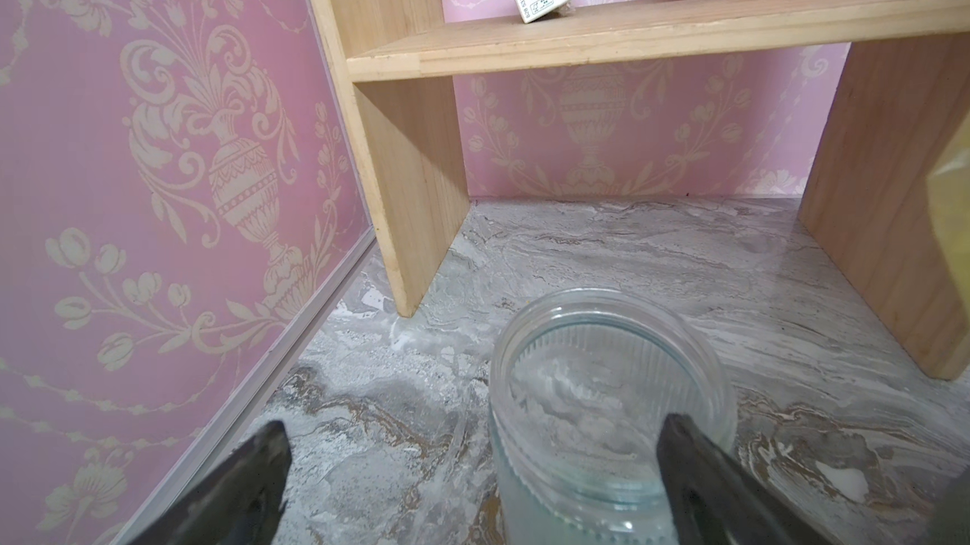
Determine whether the wallpaper seen at (x=152, y=216) is within 0.7 meters of the end-effector fingertips.
(A) Yes (B) No
Answer: (A) Yes
